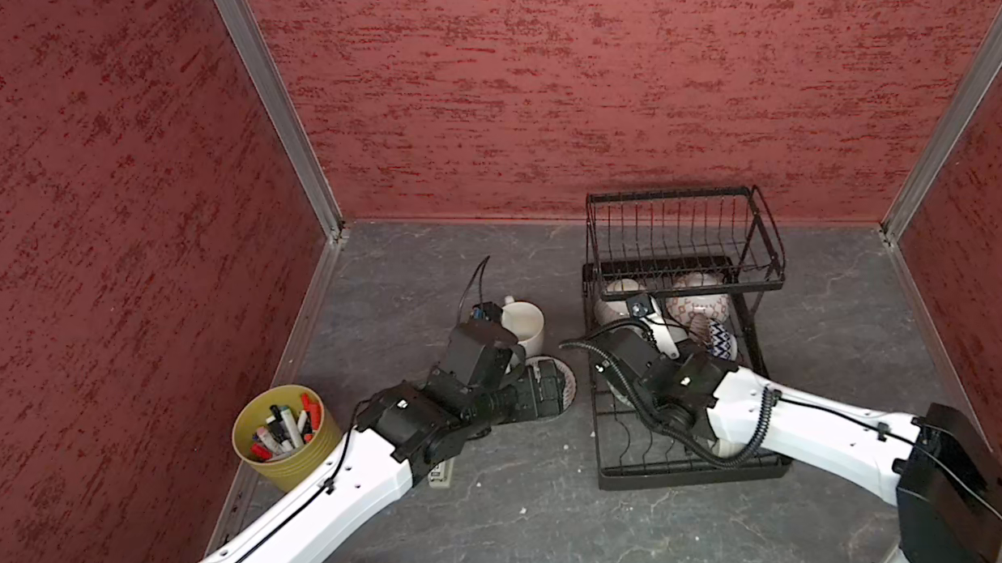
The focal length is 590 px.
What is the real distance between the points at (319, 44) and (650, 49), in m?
0.546
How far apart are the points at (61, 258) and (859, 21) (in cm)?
110.9
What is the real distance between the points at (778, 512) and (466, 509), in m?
0.458
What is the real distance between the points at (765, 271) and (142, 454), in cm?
88.1
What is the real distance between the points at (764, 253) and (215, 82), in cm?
87.3
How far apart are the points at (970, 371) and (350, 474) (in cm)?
102.9
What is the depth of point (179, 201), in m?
0.820
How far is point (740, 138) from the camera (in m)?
1.106
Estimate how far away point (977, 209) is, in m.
1.025
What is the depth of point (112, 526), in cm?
69.4
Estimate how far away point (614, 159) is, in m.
1.139
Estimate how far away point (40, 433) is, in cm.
60.4
